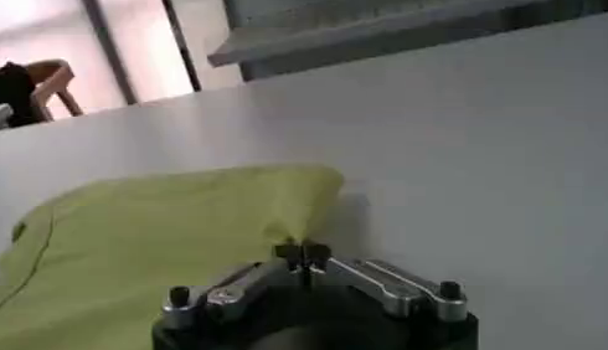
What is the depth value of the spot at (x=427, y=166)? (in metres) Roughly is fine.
About 0.31 metres
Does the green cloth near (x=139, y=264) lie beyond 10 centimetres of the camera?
Yes
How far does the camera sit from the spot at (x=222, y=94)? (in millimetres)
About 590 millimetres
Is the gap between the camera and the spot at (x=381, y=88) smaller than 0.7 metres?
Yes
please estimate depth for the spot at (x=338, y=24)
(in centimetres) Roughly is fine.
About 110 centimetres
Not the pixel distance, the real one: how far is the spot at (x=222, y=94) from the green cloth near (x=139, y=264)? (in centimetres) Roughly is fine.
About 36 centimetres
